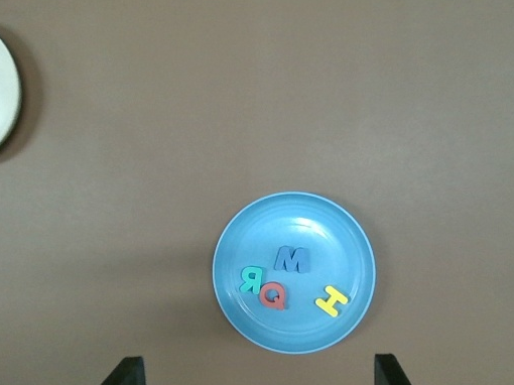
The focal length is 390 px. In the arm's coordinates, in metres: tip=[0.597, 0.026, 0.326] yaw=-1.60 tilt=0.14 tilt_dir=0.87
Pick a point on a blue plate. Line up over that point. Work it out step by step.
Blue plate: pixel (294, 266)
Going straight down, the gripper lands at: (304, 259)
Gap right in the image ≈ -0.013 m
Gap up in the image ≈ -0.008 m
Image right, in the arm's axes = (cos(yaw), sin(yaw)) = (cos(-1.60), sin(-1.60)) = (-0.029, -1.000)
Image up, in the arm's axes = (-sin(yaw), cos(yaw)) = (1.000, -0.029)
Move = gap right · image right + gap up · image up = -0.013 · (-0.029, -1.000) + (-0.008) · (1.000, -0.029) = (-0.008, 0.013) m
Goal = tip + move = (0.597, 0.026) + (-0.008, 0.013) = (0.589, 0.039) m
Distance to move = √((-0.008)² + 0.013²) = 0.015 m
Lined up before moving (within 0.02 m)? 0.015 < 0.02, so yes
